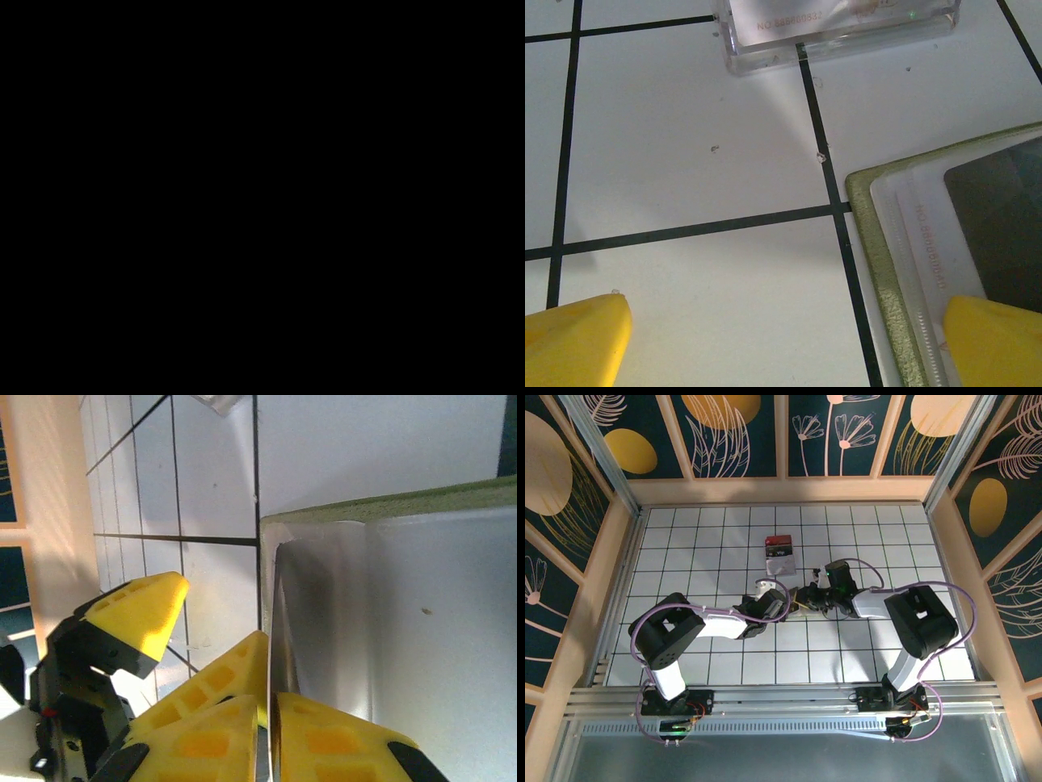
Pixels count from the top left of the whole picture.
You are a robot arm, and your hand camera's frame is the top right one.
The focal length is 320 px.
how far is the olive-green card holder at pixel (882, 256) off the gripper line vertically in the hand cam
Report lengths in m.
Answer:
A correction of 0.007 metres up.
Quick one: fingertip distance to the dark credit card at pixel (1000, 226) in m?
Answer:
Estimated at 0.074 metres.
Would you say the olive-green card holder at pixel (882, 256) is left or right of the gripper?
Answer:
Pretty sure it's right.
